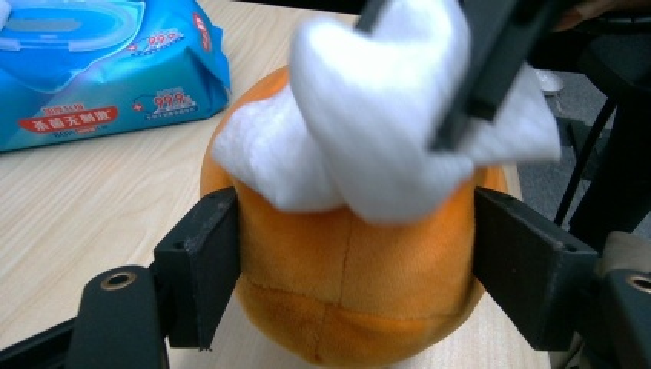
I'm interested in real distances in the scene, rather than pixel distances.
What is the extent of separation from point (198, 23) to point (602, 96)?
1.825 meters

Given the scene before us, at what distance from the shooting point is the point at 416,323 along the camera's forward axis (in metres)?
0.074

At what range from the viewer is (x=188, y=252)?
6.3cm

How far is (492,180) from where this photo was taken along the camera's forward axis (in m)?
0.094

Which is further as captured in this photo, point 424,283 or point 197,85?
point 197,85

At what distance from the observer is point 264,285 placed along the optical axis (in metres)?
0.080

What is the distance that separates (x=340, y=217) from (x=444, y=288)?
29 millimetres

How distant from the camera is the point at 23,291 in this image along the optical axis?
0.179 m

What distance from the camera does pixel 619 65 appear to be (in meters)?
0.265

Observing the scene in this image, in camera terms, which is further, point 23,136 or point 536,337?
point 23,136

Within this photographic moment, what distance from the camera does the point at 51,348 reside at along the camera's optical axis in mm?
59

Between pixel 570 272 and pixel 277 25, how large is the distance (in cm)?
39.4

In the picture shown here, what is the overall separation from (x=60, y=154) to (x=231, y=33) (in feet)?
0.704

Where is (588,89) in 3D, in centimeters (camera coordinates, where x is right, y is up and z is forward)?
(119.6, 43.1, 150.1)

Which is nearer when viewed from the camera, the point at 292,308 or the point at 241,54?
the point at 292,308

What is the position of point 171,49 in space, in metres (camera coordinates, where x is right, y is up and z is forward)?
(-0.109, 0.095, 0.234)

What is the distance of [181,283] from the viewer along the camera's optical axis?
0.065m
